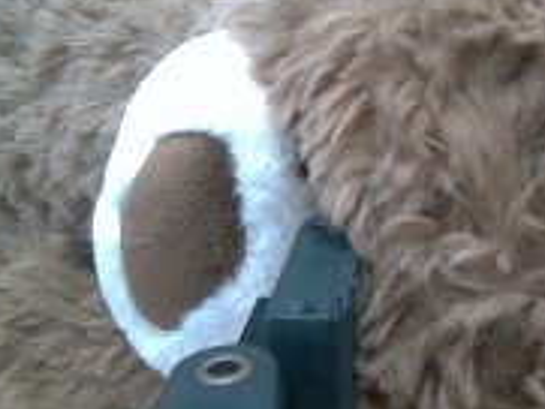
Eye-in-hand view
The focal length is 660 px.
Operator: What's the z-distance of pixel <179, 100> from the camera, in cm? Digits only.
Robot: 10.6
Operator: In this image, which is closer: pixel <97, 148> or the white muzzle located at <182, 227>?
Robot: white muzzle located at <182, 227>
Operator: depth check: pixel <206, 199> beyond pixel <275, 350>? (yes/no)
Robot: yes
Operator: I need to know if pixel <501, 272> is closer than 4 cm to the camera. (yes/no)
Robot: no
